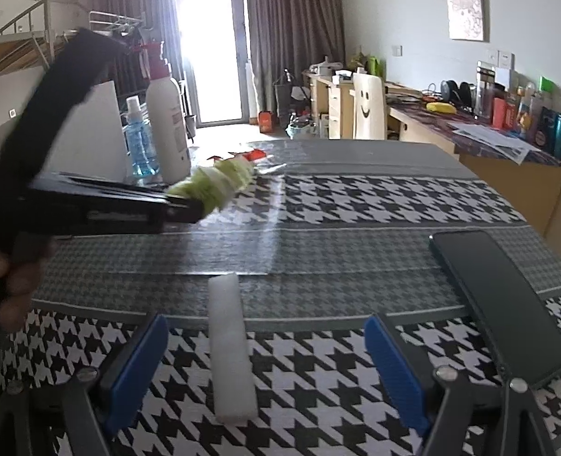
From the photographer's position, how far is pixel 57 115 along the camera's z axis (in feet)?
0.287

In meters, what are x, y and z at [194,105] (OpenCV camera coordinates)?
(-1.160, -1.684, 3.522)

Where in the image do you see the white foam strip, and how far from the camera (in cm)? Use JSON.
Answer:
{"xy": [230, 345], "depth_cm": 15.3}

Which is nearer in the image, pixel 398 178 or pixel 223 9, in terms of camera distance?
pixel 398 178

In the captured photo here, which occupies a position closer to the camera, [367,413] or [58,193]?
[58,193]

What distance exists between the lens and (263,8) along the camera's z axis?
2780 millimetres

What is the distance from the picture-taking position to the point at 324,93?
2.348 metres

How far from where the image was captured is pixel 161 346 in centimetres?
10.0

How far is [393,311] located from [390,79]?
2389 mm

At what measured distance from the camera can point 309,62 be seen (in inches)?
125.78

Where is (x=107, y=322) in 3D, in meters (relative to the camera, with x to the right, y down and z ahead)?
(-0.127, 0.069, 0.174)

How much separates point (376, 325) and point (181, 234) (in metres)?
0.213

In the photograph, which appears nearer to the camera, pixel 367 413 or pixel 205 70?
pixel 367 413

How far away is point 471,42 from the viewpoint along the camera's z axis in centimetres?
92.0

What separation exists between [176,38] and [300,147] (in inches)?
141.90

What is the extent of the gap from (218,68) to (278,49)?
853mm

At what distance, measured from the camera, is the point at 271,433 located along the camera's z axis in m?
0.116

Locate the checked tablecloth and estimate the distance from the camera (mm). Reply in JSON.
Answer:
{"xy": [357, 210], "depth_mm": 290}

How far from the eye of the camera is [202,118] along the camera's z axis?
3692 millimetres
